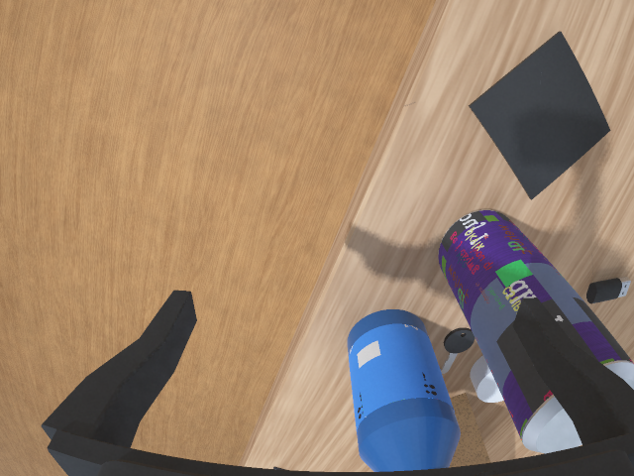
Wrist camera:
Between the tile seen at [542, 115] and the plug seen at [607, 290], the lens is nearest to the tile.
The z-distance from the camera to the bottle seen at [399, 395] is 0.186 m.
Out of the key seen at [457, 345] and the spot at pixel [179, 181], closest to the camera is the key seen at [457, 345].
